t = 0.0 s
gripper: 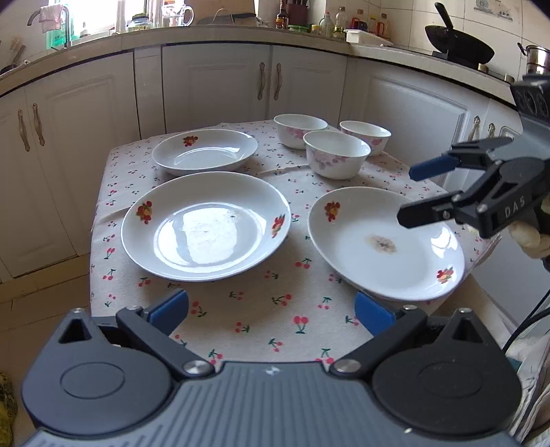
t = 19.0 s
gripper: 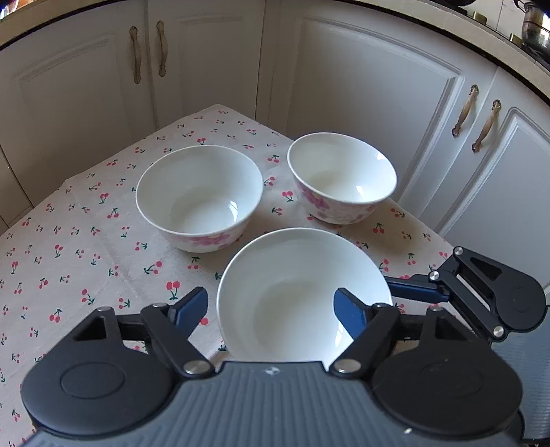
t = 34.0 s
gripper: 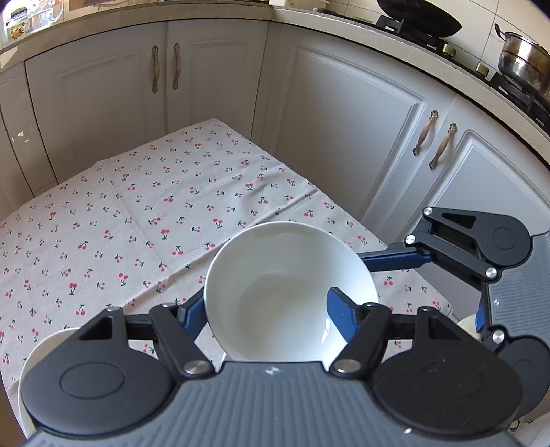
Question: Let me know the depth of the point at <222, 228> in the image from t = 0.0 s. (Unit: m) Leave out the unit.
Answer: 0.292

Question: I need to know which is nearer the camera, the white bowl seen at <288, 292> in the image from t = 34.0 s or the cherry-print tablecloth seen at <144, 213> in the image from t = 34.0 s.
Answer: white bowl

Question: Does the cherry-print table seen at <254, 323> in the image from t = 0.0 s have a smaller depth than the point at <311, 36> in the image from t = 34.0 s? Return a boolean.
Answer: true

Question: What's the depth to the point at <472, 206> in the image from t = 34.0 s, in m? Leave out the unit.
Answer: 0.522

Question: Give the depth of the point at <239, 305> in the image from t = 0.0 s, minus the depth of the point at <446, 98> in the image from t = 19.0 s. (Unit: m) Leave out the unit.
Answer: -0.213

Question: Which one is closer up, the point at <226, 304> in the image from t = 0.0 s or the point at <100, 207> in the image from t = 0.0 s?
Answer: point at <226, 304> in the image from t = 0.0 s

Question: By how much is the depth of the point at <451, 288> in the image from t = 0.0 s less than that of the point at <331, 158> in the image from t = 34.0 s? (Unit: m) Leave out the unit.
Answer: 0.640

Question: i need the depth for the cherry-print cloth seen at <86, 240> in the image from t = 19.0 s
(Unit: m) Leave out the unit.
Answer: 0.216

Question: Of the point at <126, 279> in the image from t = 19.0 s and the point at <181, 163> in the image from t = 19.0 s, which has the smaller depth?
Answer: point at <126, 279> in the image from t = 19.0 s

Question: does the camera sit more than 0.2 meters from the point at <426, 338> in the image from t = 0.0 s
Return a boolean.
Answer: false

